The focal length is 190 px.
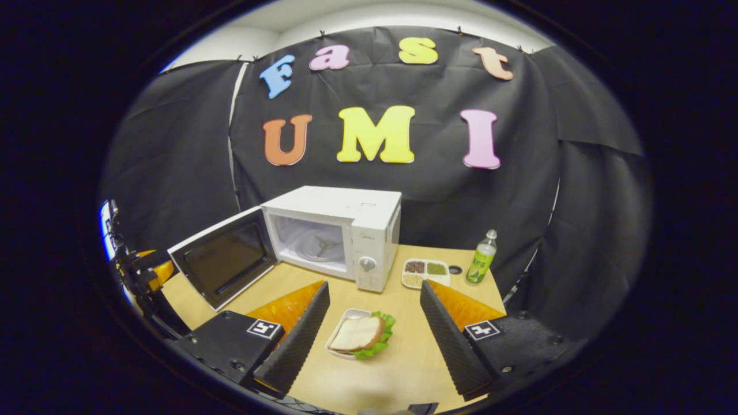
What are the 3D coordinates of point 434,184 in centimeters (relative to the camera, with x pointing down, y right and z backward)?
(-13.8, 27.4, -77.0)

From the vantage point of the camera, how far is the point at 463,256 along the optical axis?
0.67 meters

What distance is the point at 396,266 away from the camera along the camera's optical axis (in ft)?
2.05

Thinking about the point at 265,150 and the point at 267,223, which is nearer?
the point at 267,223

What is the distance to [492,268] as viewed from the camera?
2.686ft

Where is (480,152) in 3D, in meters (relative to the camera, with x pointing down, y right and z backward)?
(-0.290, 0.466, -0.659)

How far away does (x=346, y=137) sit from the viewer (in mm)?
812

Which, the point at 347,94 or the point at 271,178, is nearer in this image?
the point at 347,94

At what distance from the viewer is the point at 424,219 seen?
83.7cm

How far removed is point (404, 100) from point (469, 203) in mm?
616

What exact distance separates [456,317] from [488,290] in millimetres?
532

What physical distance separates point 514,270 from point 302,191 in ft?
3.93

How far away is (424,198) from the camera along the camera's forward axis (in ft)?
2.64

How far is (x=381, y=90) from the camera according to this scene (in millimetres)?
705

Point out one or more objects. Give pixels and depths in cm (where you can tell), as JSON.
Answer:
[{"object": "white dish", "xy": [352, 314], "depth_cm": 39.9}, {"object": "wooden table", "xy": [403, 369]}, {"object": "microwave", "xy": [372, 230], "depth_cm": 40.4}, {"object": "green bottle", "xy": [481, 259], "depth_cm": 45.5}]

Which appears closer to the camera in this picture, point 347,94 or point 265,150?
point 347,94

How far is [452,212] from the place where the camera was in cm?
78.8

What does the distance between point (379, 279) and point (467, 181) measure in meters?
0.59
